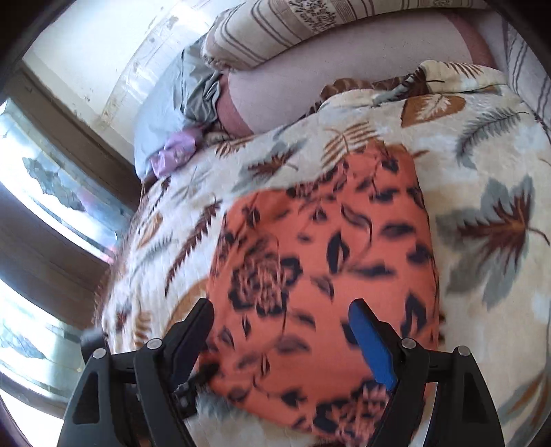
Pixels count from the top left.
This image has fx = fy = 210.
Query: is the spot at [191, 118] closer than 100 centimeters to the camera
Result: yep
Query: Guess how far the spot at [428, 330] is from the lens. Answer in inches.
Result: Around 4.2 inches.
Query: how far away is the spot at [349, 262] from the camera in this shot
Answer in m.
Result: Around 0.166 meters.
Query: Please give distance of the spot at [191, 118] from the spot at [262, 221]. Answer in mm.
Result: Best guess: 517 millimeters.
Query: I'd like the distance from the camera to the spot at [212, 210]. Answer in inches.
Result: Maybe 15.8 inches.
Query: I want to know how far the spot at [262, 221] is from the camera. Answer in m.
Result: Roughly 0.242 meters.
